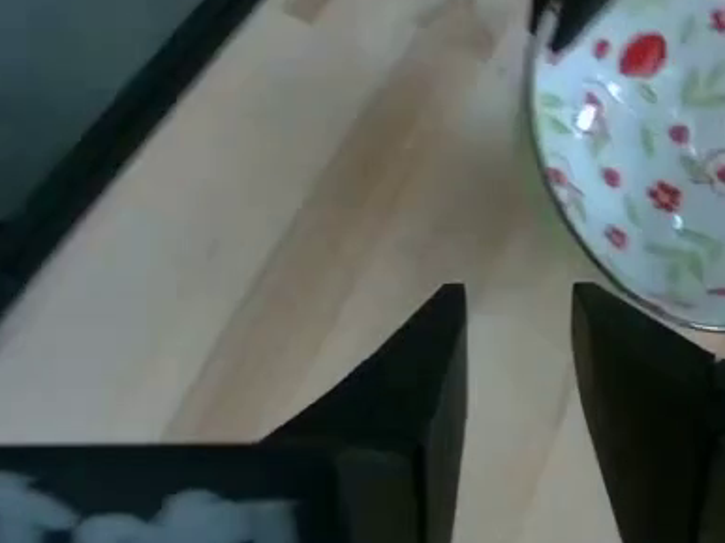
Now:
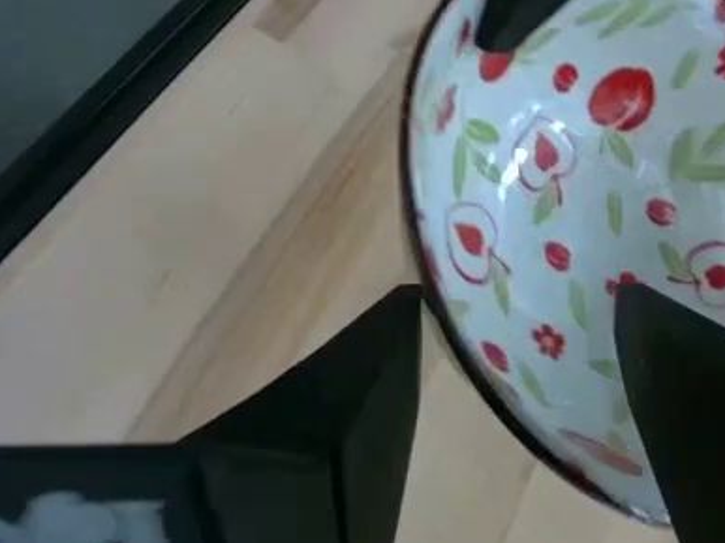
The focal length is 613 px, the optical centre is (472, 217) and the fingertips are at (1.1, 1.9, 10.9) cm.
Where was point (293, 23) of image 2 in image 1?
[319, 5]
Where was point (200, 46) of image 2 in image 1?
[234, 32]
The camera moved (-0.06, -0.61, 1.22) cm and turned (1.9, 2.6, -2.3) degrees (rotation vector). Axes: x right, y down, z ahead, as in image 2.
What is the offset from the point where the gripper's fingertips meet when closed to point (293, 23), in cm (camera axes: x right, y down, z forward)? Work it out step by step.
Same point in image 1: (319, 5)
Lens distortion: small
Corrected for the turn = (319, 5) rotated by (-1.9, -2.6, 2.3) degrees = (299, 19)
Disparity in x = 299 - 293 = 6 px, too small to triangulate
Estimated depth ~ 26.1 cm
Right of the camera = (x - centre x) * depth / focal length = (293 - 472) * 26.1 / 613 = -7.6 cm
Down from the camera = (y - centre y) * depth / focal length = (23 - 217) * 26.1 / 613 = -8.3 cm
From the fingertips = (right, down, depth) - fingertips = (-7.6, -8.3, 26.1) - (1.1, 1.9, 10.9) = (-8.7, -10.2, 15.2) cm
Would the fingertips close on that exact spot? no
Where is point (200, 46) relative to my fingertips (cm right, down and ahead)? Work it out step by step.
Same point in image 1: (234, 32)
Lens distortion: small, but there's too little parallax to triangulate reliably
Estimated depth ~ 24.4 cm
Right of the camera = (x - centre x) * depth / focal length = (200 - 472) * 24.4 / 613 = -10.8 cm
Down from the camera = (y - centre y) * depth / focal length = (46 - 217) * 24.4 / 613 = -6.8 cm
From the fingertips = (right, down, depth) - fingertips = (-10.8, -6.8, 24.4) - (1.1, 1.9, 10.9) = (-11.9, -8.7, 13.5) cm
Would the fingertips close on that exact spot? no
